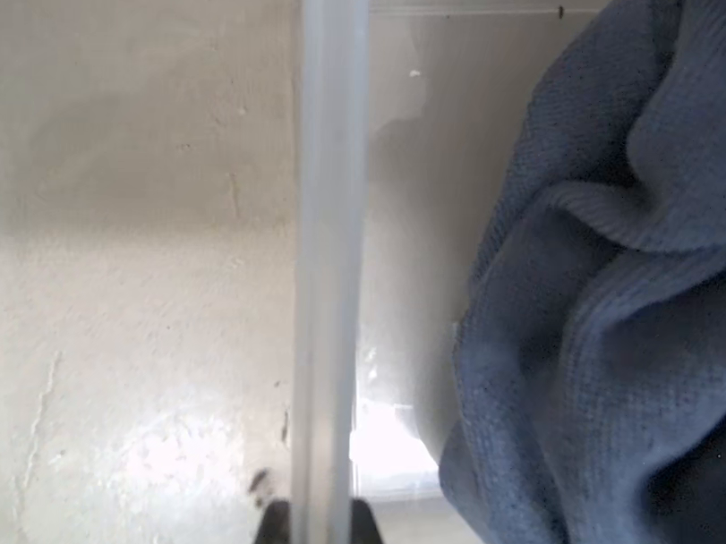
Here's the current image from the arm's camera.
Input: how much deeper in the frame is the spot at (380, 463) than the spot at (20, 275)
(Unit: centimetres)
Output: The spot at (380, 463) is farther by 3.3 cm.
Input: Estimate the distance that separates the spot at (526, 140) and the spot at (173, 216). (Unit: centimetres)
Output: Best guess: 8.9 cm.
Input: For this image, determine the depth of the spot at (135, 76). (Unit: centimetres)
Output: I'd say 14.4 cm.
